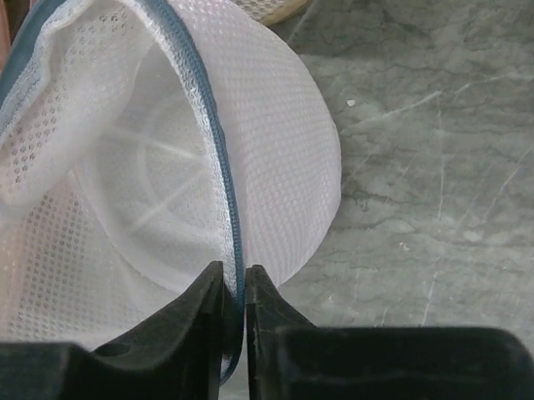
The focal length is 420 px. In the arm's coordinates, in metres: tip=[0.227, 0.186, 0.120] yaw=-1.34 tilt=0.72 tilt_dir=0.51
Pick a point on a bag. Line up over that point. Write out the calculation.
Bag: pixel (145, 166)
Going straight down, the gripper lands at: (288, 219)
Gap right in the image ≈ -0.074 m
Gap up in the image ≈ 0.033 m
Image right, in the arm's axes = (cos(yaw), sin(yaw)) = (cos(-1.34), sin(-1.34)) = (0.229, -0.973)
Image up, in the arm's axes = (-sin(yaw), cos(yaw)) = (0.973, 0.229)
Move = gap right × image right + gap up × image up = -0.074 × (0.229, -0.973) + 0.033 × (0.973, 0.229) = (0.015, 0.080) m
Goal = tip + move = (0.227, 0.186) + (0.015, 0.080) = (0.242, 0.266) m
Length of the move = √(0.015² + 0.080²) = 0.081 m
Lined up to begin with (within 0.02 m)? 0.081 ≥ 0.02, so no
